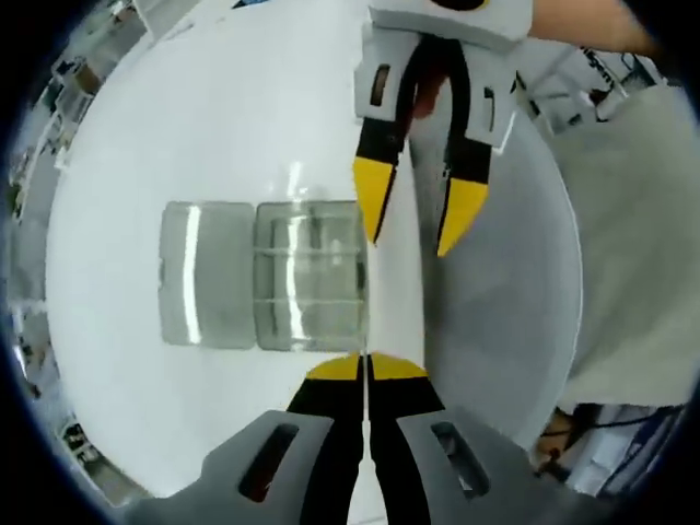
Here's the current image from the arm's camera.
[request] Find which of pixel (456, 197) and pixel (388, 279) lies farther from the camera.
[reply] pixel (388, 279)
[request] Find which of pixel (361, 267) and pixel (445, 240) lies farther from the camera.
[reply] pixel (361, 267)
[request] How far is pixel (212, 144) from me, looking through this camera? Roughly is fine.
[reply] 284 mm
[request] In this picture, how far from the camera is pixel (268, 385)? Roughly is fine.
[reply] 255 mm
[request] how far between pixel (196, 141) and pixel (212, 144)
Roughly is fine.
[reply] 42 mm
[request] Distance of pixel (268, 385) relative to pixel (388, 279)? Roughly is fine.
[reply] 214 mm
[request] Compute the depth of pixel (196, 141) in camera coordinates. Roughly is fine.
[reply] 282 mm
